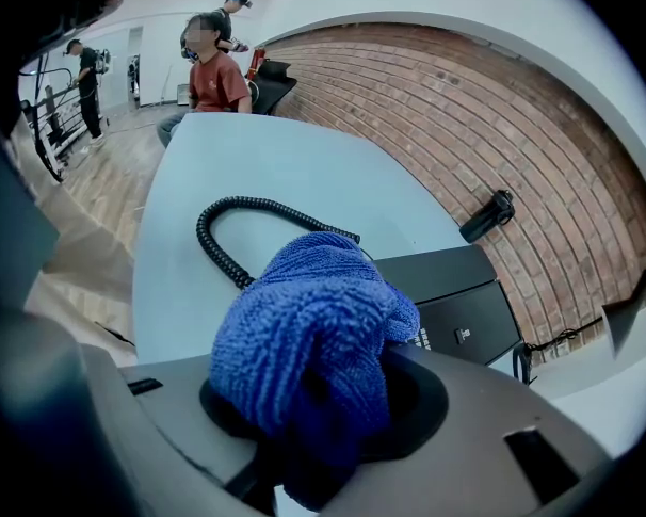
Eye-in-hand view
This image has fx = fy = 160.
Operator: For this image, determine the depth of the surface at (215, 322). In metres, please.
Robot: 0.105 metres
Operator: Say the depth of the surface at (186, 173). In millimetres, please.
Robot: 171 millimetres
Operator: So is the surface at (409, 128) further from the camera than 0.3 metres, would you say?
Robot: yes
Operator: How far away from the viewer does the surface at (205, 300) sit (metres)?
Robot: 0.110 metres
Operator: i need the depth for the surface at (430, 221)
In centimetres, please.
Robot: 37.5 centimetres
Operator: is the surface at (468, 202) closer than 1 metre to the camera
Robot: yes
